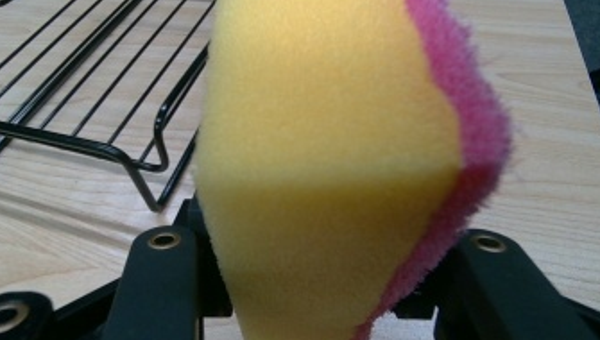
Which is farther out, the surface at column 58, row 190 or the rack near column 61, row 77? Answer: the rack near column 61, row 77
